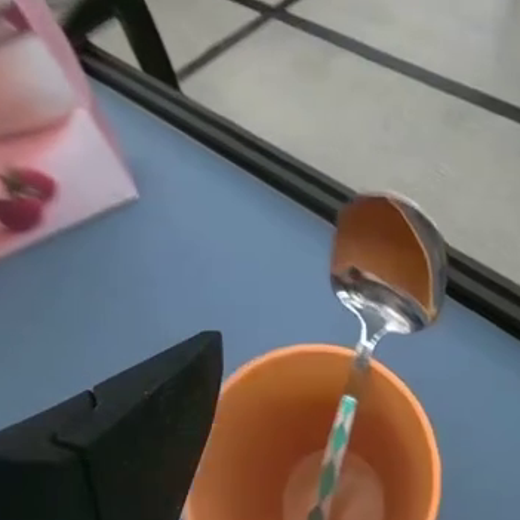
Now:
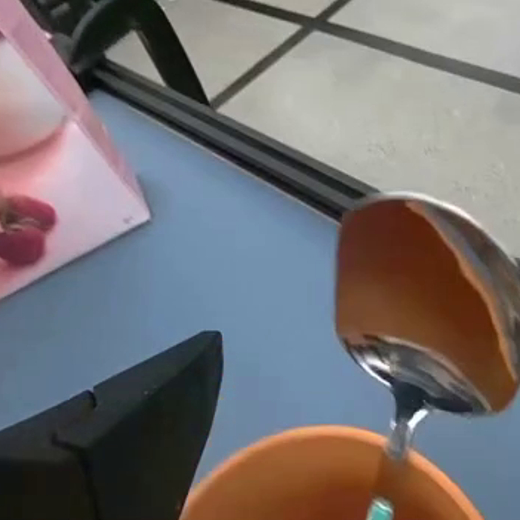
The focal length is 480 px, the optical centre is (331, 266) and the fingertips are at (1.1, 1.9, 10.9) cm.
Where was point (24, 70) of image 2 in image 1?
[47, 60]
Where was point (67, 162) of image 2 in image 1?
[72, 141]
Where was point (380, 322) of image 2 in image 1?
[361, 264]
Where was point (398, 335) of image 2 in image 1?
[371, 271]
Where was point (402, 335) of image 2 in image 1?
[373, 272]
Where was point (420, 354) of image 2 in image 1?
[384, 292]
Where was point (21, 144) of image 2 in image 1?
[35, 123]
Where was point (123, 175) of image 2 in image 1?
[118, 156]
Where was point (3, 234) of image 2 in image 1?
[7, 202]
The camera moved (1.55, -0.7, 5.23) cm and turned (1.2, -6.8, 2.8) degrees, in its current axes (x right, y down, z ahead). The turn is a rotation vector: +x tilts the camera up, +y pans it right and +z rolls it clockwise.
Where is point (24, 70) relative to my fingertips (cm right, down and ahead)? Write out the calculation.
Match in image 1: (47, 60)
Lens distortion: small
With the camera's turn undone = (47, 60) rotated by (-1.2, 6.8, -2.8) degrees = (112, 96)
Parallax in x = 112 − 24 = 88 px
Pixels from centre = 112 − 331 = -219 px
Depth = (focal length × move right − pixels from centre × move ahead) / parallax = (480 × 1.55 − (-219) × 5.23) / 88 = (744 − (-1145.37)) / 88 = 1889.37 / 88 = 21.5 cm
Right of the camera ≈ -14.0 cm
Down from the camera ≈ -8.9 cm
From the fingertips = (right, down, depth) − fingertips = (-14.0, -8.9, 21.5) − (1.1, 1.9, 10.9) = (-15.1, -10.8, 10.6) cm
Between the fingers? no
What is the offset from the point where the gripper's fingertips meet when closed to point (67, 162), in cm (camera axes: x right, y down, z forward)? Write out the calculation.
Match in image 1: (72, 141)
Lens distortion: small
With the camera's turn undone = (72, 141) rotated by (-1.2, 6.8, -2.8) degrees = (137, 169)
Parallax in x = 137 − 67 = 70 px
Pixels from centre = 137 − 331 = -194 px
Depth = (focal length × move right − pixels from centre × move ahead) / parallax = (480 × 1.55 − (-194) × 5.23) / 70 = (744 − (-1014.62)) / 70 = 1758.62 / 70 = 25.1 cm
Right of the camera ≈ -14.0 cm
Down from the camera ≈ -5.5 cm
From the fingertips = (right, down, depth) − fingertips = (-14.0, -5.5, 25.1) − (1.1, 1.9, 10.9) = (-15.1, -7.4, 14.2) cm
Between the fingers? no
